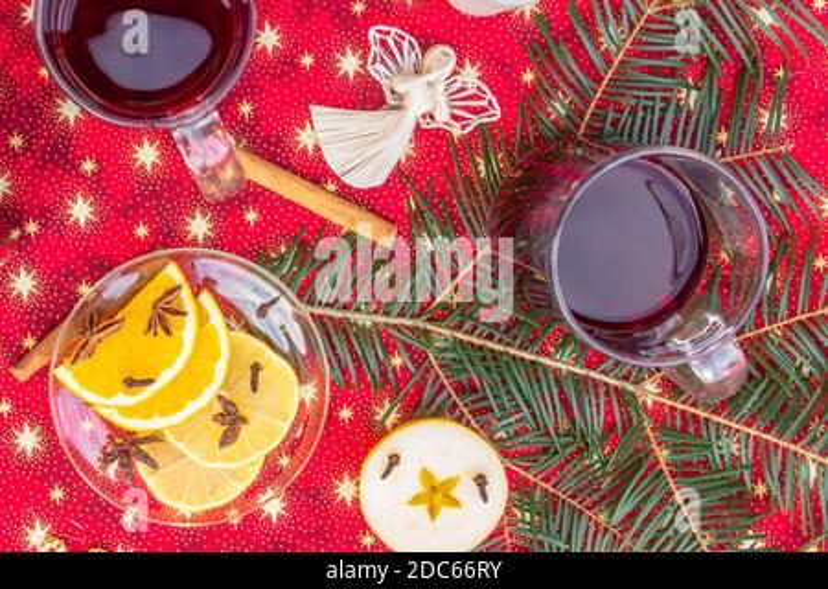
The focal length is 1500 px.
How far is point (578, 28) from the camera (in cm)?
66.1
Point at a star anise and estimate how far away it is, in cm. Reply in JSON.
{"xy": [127, 453], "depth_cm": 66.9}
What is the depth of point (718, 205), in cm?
64.4
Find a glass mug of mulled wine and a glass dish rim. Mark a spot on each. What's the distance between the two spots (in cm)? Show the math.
Glass mug of mulled wine: pixel (641, 254), depth ≈ 65.1 cm
Glass dish rim: pixel (161, 254), depth ≈ 65.7 cm
Offset in the image plane ≈ 21.0 cm
Depth offset = 65.7 − 65.1 = 0.6 cm
Distance = √(offset in the image plane² + depth offset²) = √(21.0² + 0.6²) = 21.0 cm
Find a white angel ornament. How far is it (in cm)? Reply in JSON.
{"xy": [403, 109], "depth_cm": 66.8}
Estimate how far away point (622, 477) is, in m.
0.696
